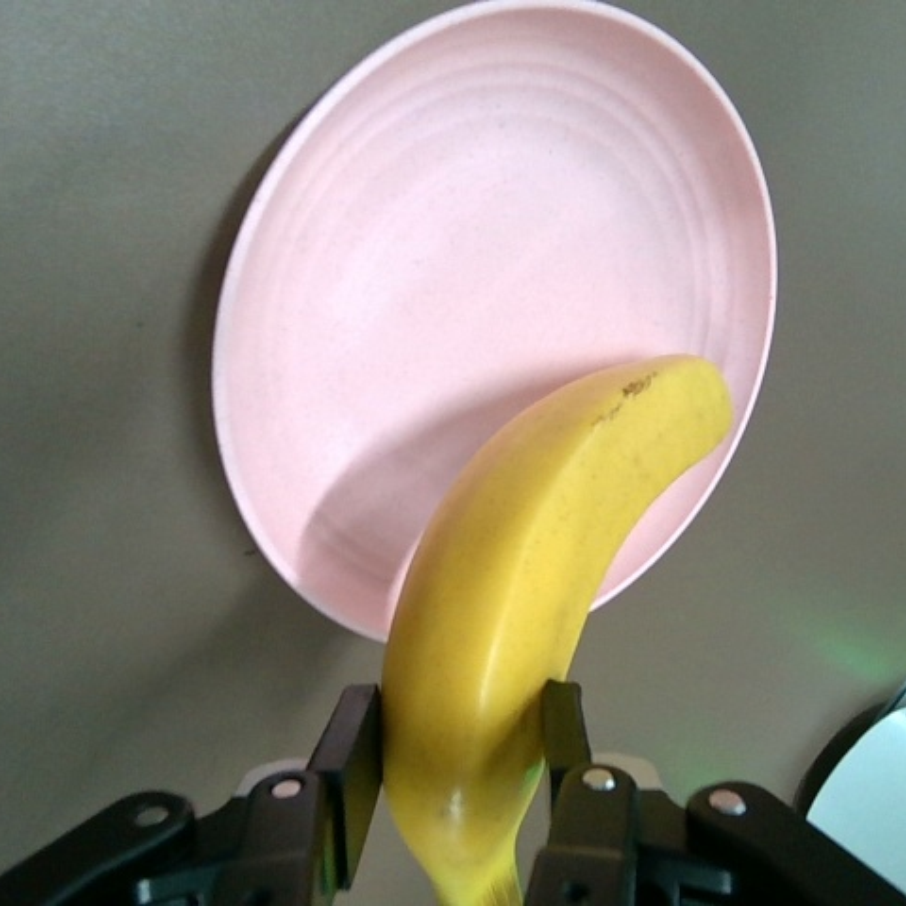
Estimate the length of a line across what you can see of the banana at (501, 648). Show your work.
Actual size ≈ 12.3 cm
Edges: (412, 851), (627, 364)
Size in pixels = sqrt((627 - 412)^2 + (851 - 364)^2) = 532 px
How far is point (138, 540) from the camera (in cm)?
19.6
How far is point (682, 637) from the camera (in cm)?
34.8
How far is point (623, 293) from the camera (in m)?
0.243
